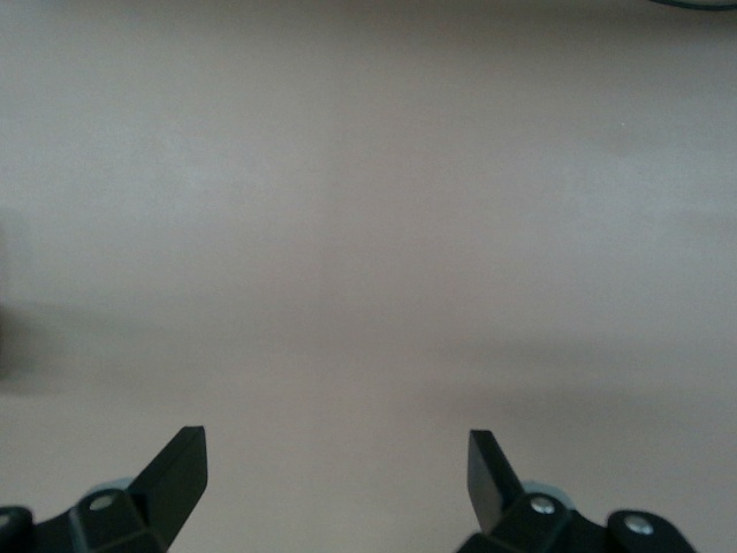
[request] Q: distance between pixel (70, 431) and pixel (103, 72)? Report lengths in centimetres. Digits only.
[reply] 45.5
[request] How far off is pixel (70, 431) from whoever took this picture? Report lengths in centimetres. Digits only.
[reply] 57.5
[request] ok so pixel (96, 529) and pixel (700, 442), which one is further away from the camera in this shot
[reply] pixel (700, 442)
